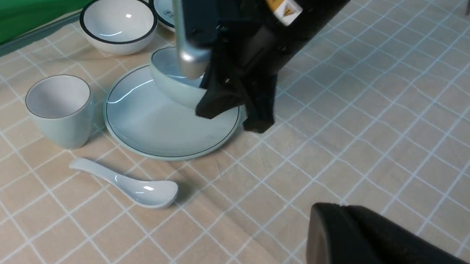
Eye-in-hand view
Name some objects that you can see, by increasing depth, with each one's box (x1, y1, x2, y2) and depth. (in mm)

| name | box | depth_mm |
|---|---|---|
| white soup spoon | [69, 158, 178, 209] | 444 |
| light blue cup | [25, 75, 94, 149] | 482 |

